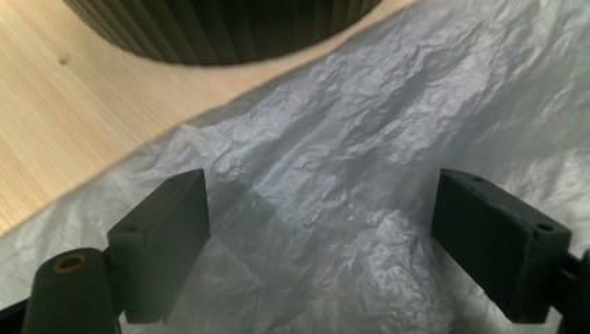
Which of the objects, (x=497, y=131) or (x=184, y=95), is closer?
(x=497, y=131)

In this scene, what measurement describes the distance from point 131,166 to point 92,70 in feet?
0.218

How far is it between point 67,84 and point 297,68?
10.6cm

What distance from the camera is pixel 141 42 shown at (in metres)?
0.130

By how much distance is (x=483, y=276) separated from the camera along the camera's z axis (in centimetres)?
7.3

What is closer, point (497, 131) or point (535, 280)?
point (535, 280)

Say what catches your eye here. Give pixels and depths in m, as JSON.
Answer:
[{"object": "bag", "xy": [320, 244], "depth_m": 0.090}]

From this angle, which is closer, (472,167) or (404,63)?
(472,167)

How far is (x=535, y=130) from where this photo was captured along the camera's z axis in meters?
0.117

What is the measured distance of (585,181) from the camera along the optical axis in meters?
0.106

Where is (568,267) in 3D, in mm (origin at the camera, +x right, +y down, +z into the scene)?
(56, 21, 61)

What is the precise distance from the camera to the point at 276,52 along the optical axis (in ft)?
0.442

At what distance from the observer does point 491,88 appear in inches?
4.45

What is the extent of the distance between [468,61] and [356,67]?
4.5 cm

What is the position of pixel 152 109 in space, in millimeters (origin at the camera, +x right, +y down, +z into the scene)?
(-62, -25, 131)

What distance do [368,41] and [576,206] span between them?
98 millimetres

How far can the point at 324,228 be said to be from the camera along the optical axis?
9.2 cm

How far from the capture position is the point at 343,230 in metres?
0.092
